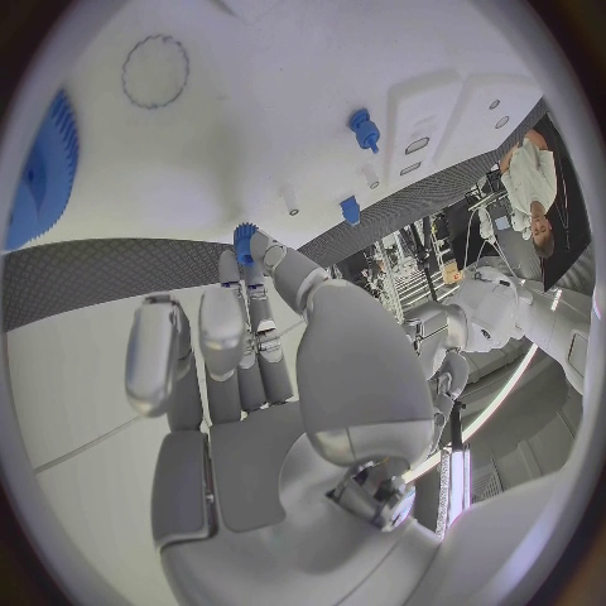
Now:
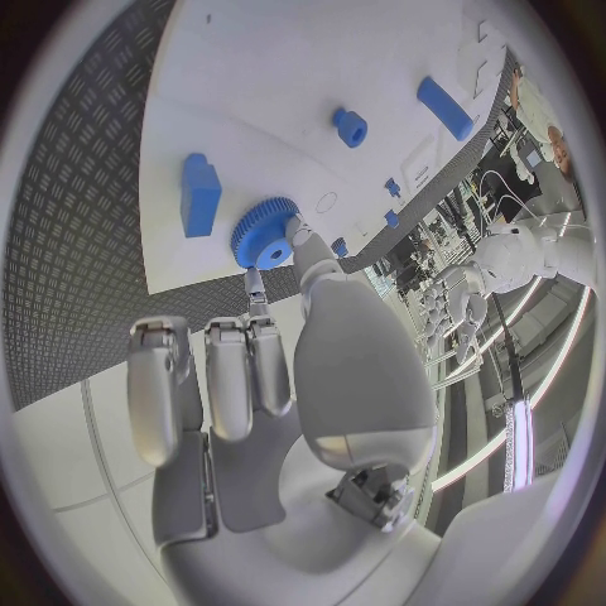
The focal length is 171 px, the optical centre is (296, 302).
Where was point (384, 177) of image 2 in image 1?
[352, 94]
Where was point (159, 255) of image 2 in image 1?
out of view
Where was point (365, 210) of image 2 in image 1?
[303, 163]
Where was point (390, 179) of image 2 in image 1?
[365, 113]
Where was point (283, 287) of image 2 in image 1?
[160, 272]
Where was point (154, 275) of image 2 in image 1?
out of view
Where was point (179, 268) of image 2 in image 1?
out of view
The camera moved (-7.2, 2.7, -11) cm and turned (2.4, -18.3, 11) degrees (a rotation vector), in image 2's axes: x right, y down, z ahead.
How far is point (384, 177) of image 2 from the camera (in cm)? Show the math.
In image 1: (352, 94)
Lens distortion: too large to triangulate
Depth ≈ 16.5 cm
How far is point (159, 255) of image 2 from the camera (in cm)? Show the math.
In image 1: out of view, so can't triangulate
Depth ≈ 9.0 cm
